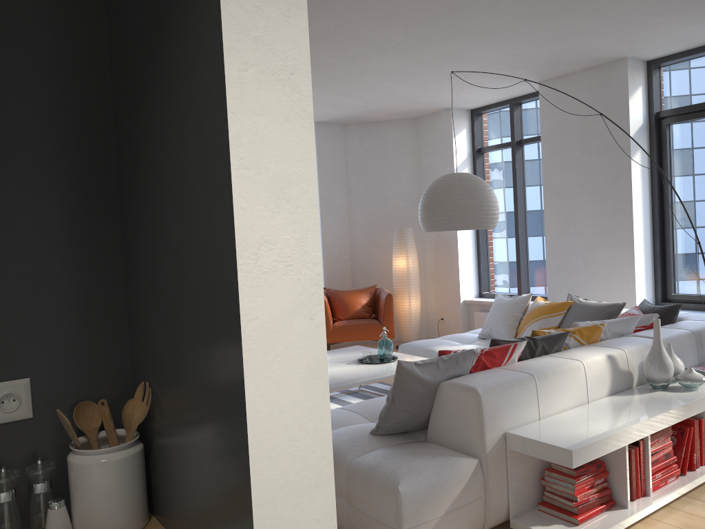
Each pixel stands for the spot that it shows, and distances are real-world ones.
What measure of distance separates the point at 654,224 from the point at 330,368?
3.54 metres

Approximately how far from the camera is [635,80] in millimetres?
5791

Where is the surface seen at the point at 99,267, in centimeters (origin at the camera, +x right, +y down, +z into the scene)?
(-57, 1, 136)

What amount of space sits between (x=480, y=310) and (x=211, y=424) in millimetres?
6840

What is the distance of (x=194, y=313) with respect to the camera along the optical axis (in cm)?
106

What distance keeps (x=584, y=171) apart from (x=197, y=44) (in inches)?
229

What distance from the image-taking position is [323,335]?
39.2 inches

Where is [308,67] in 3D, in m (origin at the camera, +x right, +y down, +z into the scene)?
(-0.07, -0.31, 0.98)

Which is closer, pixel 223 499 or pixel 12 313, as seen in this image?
pixel 223 499

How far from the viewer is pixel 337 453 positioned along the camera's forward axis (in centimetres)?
296

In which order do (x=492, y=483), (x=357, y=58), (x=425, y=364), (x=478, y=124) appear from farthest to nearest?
(x=478, y=124) → (x=357, y=58) → (x=425, y=364) → (x=492, y=483)

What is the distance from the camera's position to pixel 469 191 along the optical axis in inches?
170

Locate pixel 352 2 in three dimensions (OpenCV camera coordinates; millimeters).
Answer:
(2, -1728, 4028)

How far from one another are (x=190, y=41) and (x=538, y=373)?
2568mm

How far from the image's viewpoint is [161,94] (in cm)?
112

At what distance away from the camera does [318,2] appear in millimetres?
3994

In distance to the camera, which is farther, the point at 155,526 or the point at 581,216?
the point at 581,216

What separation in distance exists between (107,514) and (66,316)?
0.42 m

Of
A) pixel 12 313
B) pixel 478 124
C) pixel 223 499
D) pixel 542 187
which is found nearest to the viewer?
pixel 223 499

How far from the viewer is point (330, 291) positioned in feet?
24.8

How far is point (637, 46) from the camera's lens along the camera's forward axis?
5.39 m

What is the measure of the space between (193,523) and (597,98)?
5930 mm

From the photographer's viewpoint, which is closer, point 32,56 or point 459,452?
point 32,56
